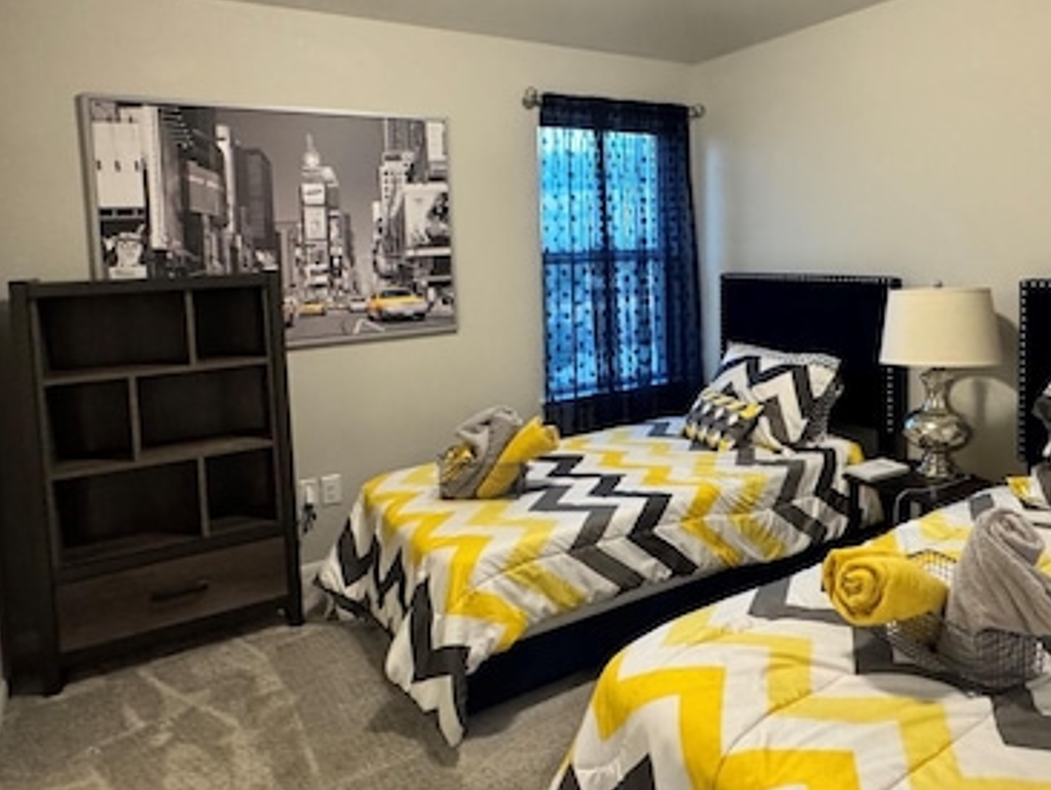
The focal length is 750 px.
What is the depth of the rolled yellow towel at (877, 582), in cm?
136.8
